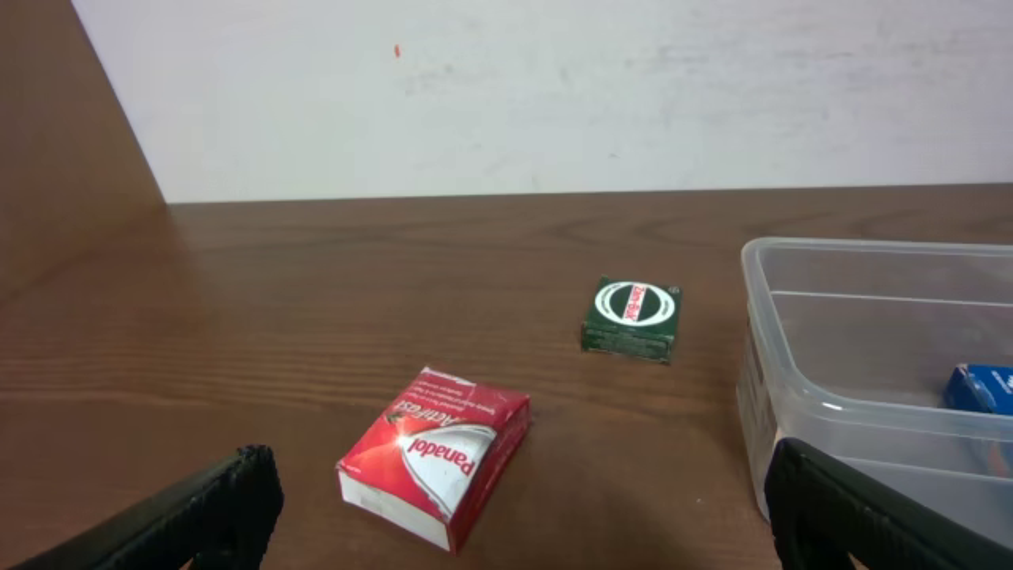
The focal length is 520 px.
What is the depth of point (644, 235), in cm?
51.1
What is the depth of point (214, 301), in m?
0.472
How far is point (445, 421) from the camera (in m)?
0.275
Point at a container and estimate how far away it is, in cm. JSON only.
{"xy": [877, 311], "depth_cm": 30.3}
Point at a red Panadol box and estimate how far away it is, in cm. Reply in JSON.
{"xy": [420, 469], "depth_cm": 25.2}
